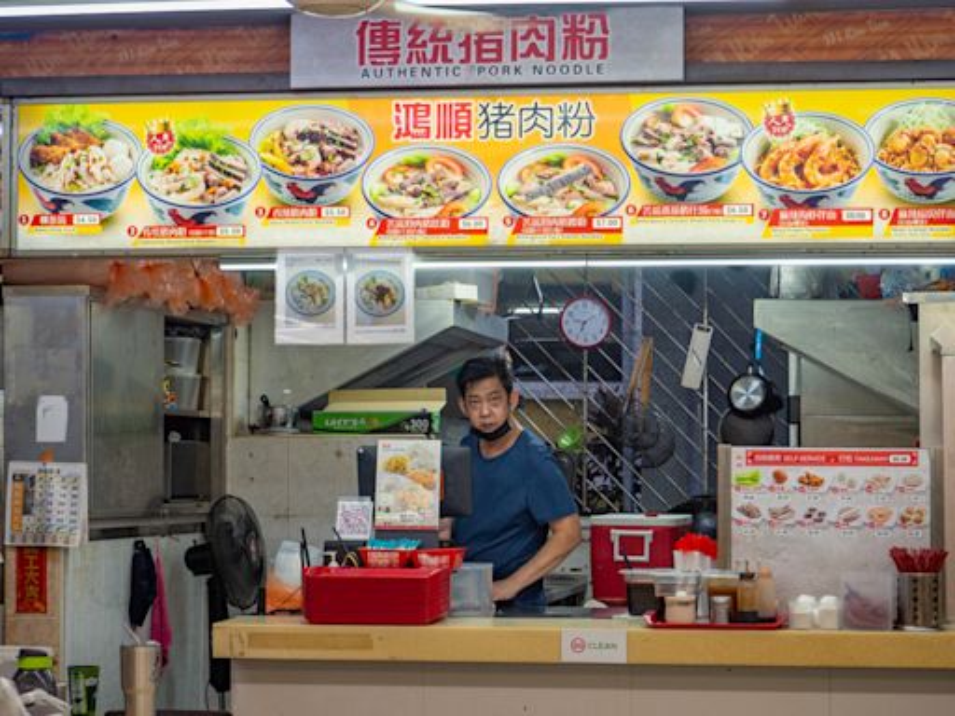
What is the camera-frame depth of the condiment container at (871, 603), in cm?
486.3
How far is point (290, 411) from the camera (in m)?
9.13
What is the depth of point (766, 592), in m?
4.86
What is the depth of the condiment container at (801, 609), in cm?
487.5
